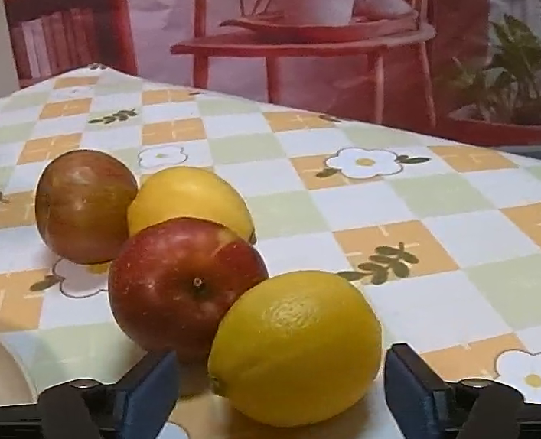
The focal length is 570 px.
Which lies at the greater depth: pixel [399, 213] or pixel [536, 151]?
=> pixel [536, 151]
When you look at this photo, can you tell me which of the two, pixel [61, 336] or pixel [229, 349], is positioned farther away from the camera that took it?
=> pixel [61, 336]
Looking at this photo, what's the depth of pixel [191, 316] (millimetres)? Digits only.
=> 221
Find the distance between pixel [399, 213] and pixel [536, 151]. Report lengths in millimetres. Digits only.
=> 911
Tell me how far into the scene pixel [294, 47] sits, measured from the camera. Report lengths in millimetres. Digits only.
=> 947
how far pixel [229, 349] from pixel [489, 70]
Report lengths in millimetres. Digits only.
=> 985
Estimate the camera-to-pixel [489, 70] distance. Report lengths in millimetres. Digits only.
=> 1013
